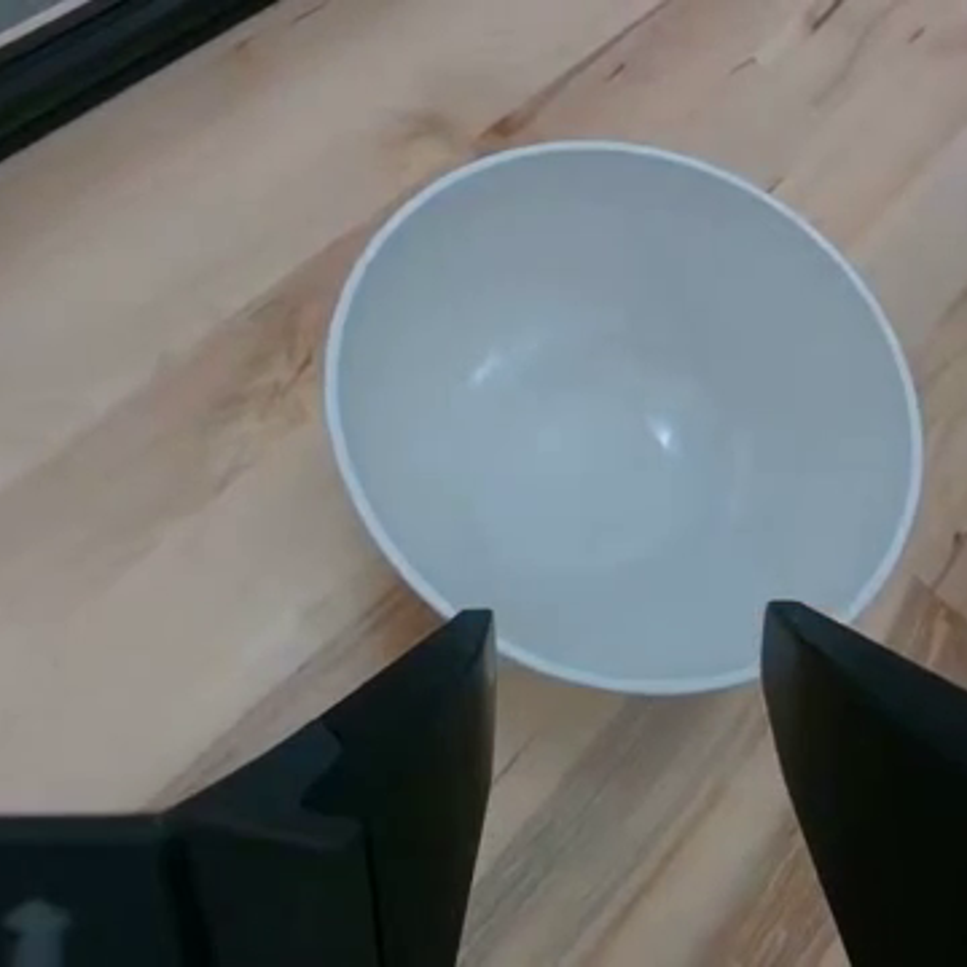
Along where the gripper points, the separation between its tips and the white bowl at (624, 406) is 0.180 m.
